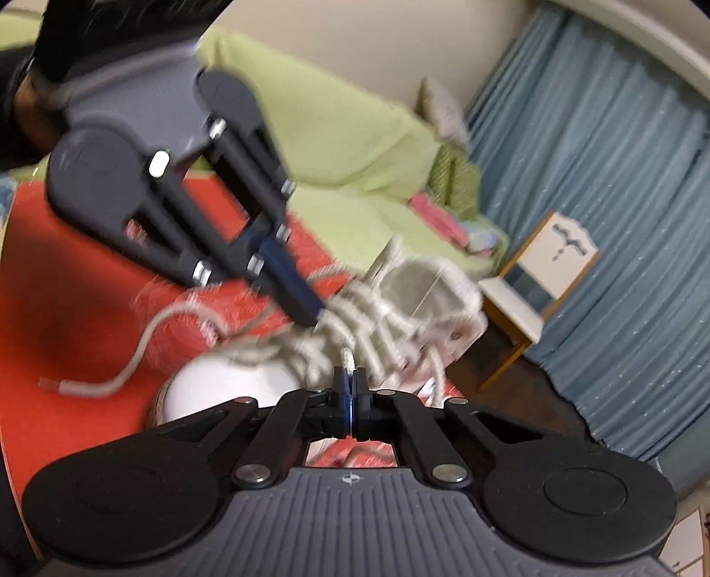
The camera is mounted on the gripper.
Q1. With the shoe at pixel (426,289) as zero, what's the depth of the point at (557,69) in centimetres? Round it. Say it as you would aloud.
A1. one hundred forty-four centimetres

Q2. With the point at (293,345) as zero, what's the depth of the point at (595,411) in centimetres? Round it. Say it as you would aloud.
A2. one hundred sixty-nine centimetres

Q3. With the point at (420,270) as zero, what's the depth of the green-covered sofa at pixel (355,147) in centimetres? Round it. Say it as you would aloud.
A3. one hundred nineteen centimetres

